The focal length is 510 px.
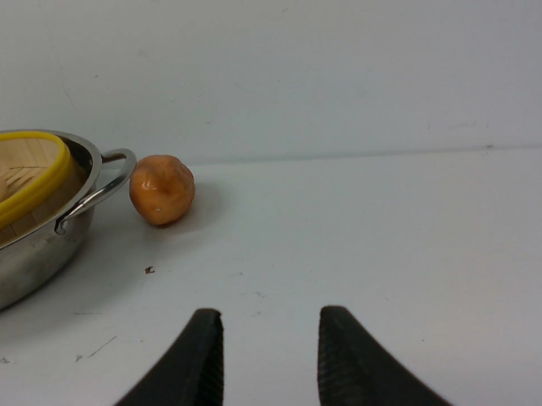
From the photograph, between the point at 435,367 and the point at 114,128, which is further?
the point at 114,128

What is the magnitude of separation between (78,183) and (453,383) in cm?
31.9

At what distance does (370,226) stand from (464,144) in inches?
7.21

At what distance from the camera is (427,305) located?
1.179 ft

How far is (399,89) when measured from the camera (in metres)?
0.528

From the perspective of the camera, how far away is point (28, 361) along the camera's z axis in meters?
0.343

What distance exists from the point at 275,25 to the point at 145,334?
316 mm

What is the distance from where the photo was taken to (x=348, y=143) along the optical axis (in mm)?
565

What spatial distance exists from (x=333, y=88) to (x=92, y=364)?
1.148 feet

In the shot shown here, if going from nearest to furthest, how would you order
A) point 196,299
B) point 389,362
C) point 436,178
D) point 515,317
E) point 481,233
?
point 389,362 → point 515,317 → point 196,299 → point 481,233 → point 436,178

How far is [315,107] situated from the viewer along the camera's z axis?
54.5 cm

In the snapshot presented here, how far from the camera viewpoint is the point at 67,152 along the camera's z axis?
430 mm

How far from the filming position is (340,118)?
550 mm

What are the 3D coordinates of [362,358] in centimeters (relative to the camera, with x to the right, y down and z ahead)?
(1.6, 2.7, 9.0)

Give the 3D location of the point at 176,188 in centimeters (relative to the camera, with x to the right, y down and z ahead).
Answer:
(-8.4, -1.3, 45.3)

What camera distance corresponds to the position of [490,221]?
442mm

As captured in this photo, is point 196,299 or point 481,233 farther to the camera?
point 481,233

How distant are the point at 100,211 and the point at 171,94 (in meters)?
0.146

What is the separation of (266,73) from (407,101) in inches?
5.79

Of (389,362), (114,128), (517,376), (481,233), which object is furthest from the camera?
(114,128)

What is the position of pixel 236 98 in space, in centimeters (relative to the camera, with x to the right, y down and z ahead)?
(-3.7, -11.1, 54.4)

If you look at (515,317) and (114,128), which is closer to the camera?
(515,317)

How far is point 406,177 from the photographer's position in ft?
1.695
